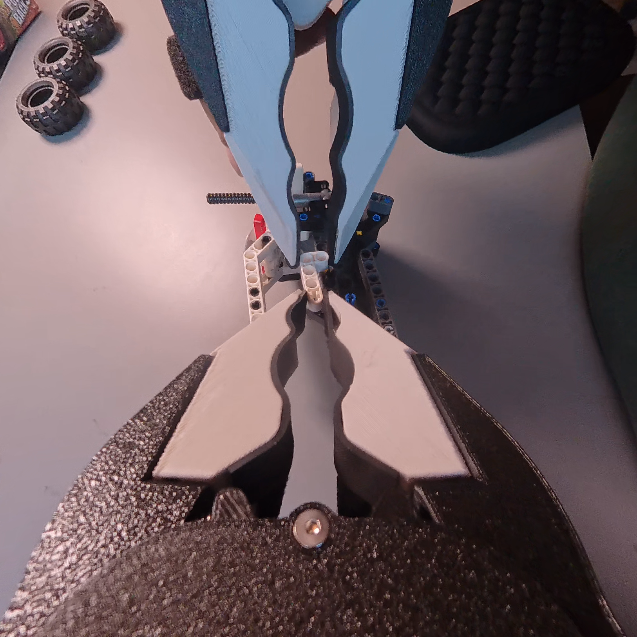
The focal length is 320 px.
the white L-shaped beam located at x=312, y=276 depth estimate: 15 cm
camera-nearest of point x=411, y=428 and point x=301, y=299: point x=411, y=428
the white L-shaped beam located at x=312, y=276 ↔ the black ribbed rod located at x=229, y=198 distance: 10 cm
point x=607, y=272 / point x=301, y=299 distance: 19 cm
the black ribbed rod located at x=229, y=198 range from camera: 21 cm
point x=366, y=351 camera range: 10 cm
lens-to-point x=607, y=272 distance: 19 cm
